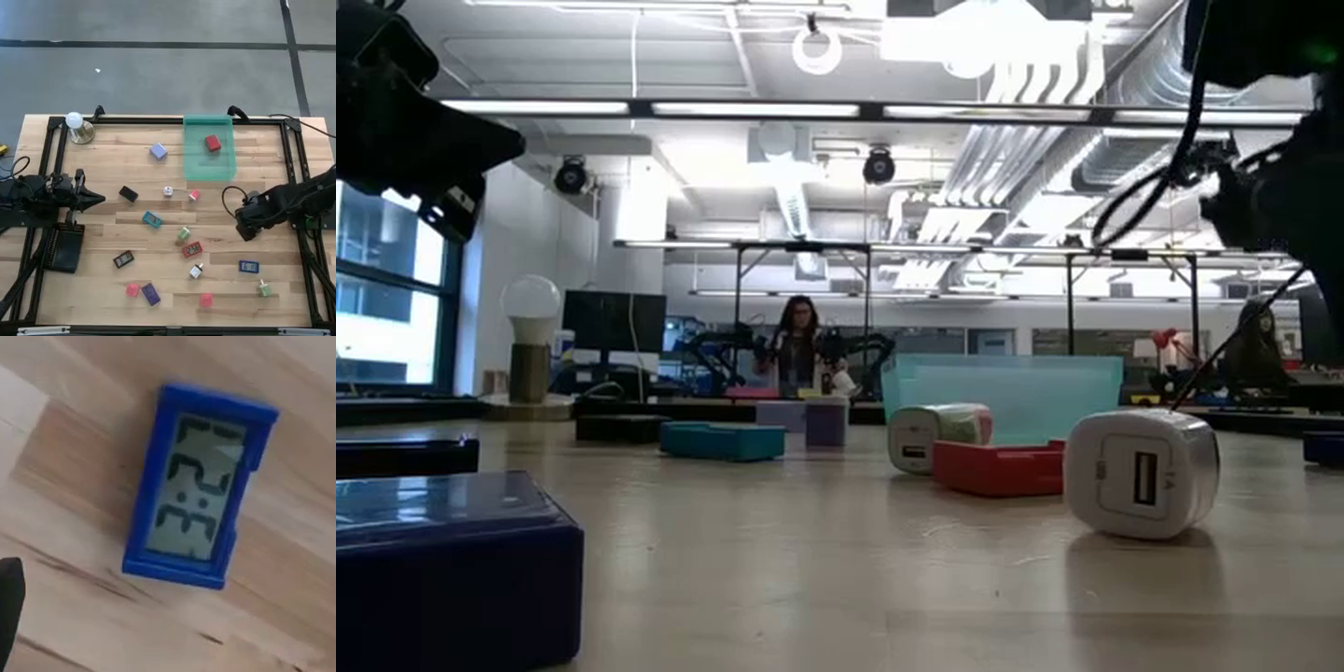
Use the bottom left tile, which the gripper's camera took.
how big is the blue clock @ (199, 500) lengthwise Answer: ~6.7 cm
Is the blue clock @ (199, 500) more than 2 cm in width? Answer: yes
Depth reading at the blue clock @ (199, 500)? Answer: ~14.8 cm
